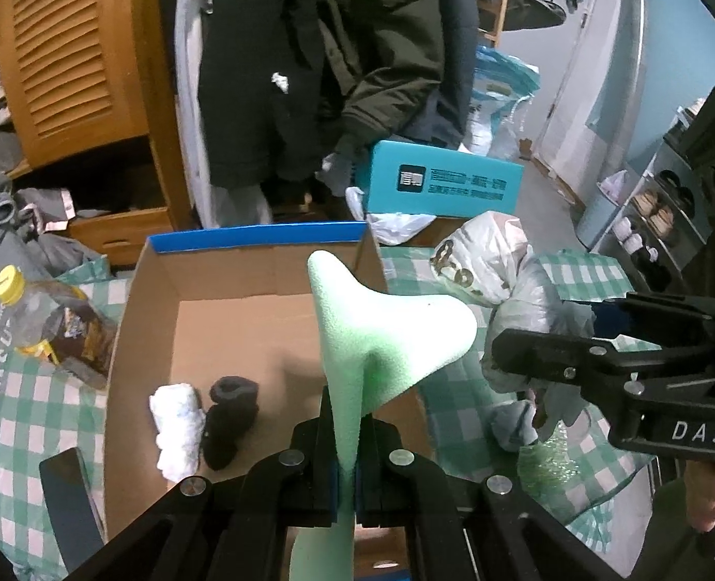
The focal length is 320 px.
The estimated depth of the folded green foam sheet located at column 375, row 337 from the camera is 3.4 inches.
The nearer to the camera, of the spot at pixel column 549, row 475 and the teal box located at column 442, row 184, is the spot at pixel column 549, row 475.
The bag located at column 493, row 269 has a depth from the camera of 5.0 inches.
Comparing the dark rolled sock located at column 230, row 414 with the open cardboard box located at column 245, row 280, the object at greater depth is the open cardboard box.
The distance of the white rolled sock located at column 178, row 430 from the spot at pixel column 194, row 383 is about 3.0 inches.
